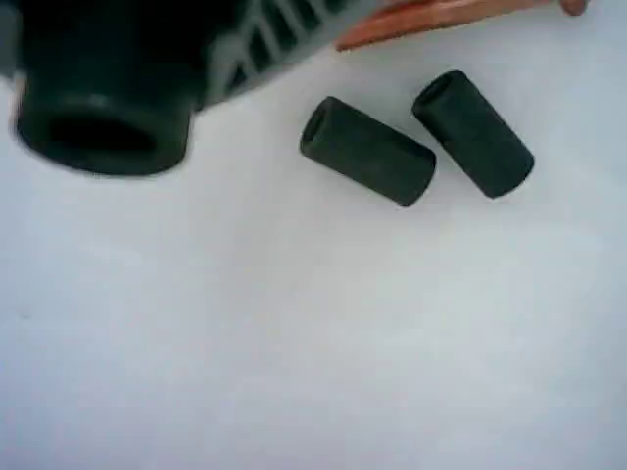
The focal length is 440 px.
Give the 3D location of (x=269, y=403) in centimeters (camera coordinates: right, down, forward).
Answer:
(-2.1, 10.0, 25.3)

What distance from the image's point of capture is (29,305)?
28.0cm

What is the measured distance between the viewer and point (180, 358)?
0.264m

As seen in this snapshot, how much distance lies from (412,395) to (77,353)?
0.198 metres

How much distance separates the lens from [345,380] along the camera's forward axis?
255 mm

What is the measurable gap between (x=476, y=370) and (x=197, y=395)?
160 millimetres

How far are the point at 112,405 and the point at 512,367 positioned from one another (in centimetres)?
23.0

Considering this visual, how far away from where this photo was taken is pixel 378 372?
0.839 feet

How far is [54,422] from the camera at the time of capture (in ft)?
0.839

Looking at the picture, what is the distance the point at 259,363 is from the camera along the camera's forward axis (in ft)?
0.856

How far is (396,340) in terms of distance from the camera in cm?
26.1

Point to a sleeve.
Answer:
[99,121]

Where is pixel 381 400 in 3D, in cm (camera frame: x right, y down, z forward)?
(4.1, 9.7, 25.0)

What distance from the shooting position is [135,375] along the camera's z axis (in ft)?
0.860
